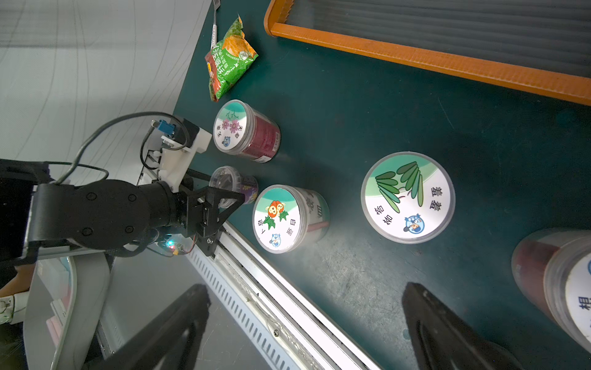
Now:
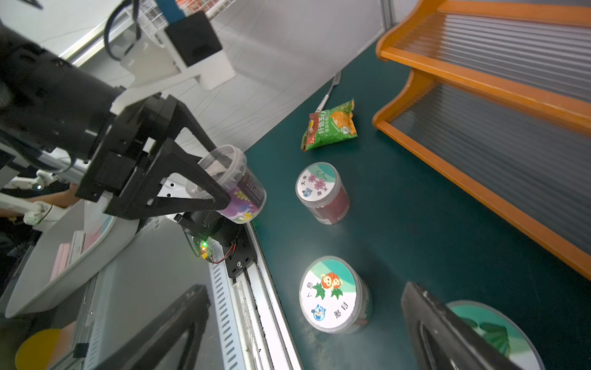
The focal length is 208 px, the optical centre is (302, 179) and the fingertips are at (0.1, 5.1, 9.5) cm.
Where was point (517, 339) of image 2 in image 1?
[426, 166]
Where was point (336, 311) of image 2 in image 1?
[287, 230]
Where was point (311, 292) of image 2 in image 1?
[263, 228]
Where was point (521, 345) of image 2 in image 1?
[430, 169]
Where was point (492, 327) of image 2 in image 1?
[406, 167]
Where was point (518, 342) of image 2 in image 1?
[427, 168]
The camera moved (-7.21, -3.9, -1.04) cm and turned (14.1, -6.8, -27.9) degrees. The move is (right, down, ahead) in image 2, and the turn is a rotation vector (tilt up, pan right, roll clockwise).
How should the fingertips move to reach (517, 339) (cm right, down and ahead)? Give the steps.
In image 1: (426, 166)
Lens distortion: small
With the camera's turn undone = (426, 166) rotated by (-14.1, 6.8, 27.9) degrees = (446, 292)
Parallax in x = 446 - 517 = -71 px
Pixels from centre = 446 - 302 = 144 px
Depth = (focal length * move right - pixels from centre * move ahead) / parallax = (208 * (-7.21) - 144 * (-1.04)) / (-71) = (-1499.68 - (-149.76)) / (-71) = -1349.92 / (-71) = 19.0 cm
Right of the camera ≈ 19.7 cm
Down from the camera ≈ 13.7 cm
From the fingertips = (right, down, depth) - fingertips = (19.7, 13.7, 19.0) - (0.1, 5.1, 9.5) = (19.6, 8.6, 9.5) cm
Would closing now pinch that exact spot? no
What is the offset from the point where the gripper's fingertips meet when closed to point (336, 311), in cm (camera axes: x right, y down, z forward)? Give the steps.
In image 1: (287, 230)
Lens distortion: small
With the camera's turn undone = (287, 230) rotated by (-14.1, 6.8, 27.9) degrees = (274, 278)
Parallax in x = 274 - 336 = -62 px
Pixels from centre = 274 - 302 = -28 px
Depth = (focal length * move right - pixels from centre * move ahead) / parallax = (208 * (-7.21) - (-28) * (-1.04)) / (-62) = (-1499.68 - 29.12) / (-62) = -1528.8 / (-62) = 24.7 cm
Right of the camera ≈ 4.0 cm
Down from the camera ≈ 14.6 cm
From the fingertips = (right, down, depth) - fingertips = (4.0, 14.6, 24.7) - (0.1, 5.1, 9.5) = (3.9, 9.5, 15.2) cm
Would closing now pinch that exact spot? no
